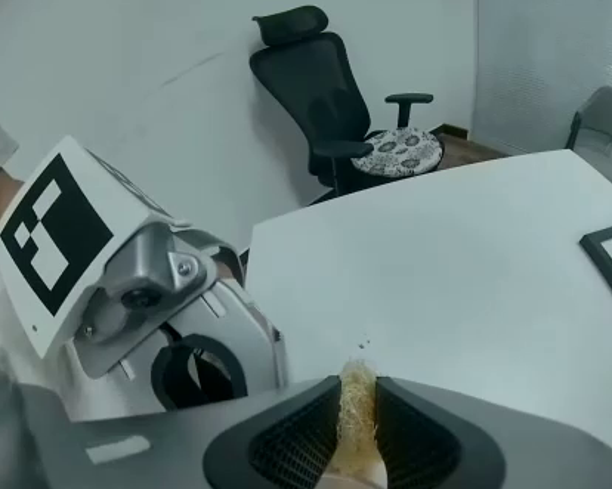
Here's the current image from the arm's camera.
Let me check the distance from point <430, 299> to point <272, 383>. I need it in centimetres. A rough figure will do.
About 16 centimeters
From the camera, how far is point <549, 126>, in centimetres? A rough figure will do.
About 86 centimeters
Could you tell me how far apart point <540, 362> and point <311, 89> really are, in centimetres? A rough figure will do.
About 116 centimeters
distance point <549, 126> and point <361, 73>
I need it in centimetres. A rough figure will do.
About 130 centimeters
